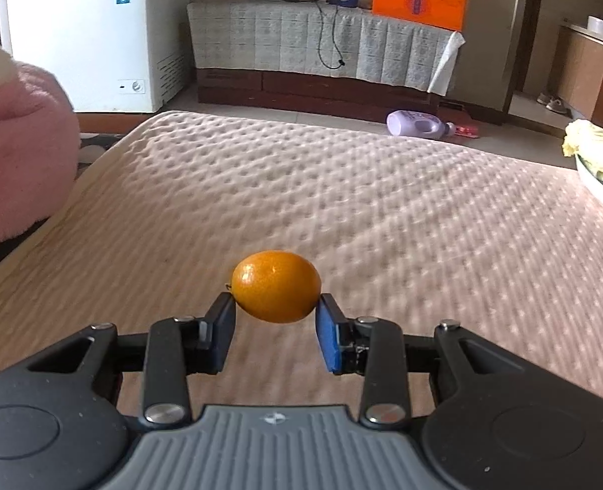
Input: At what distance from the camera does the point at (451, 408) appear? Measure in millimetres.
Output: Its depth is about 63 millimeters.
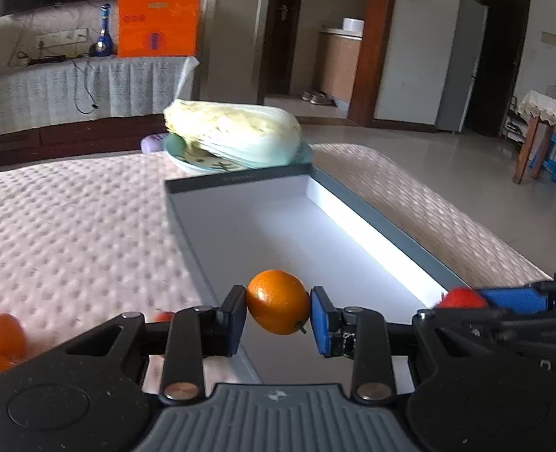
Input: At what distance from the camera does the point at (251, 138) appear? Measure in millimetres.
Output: Its depth is about 391 millimeters.
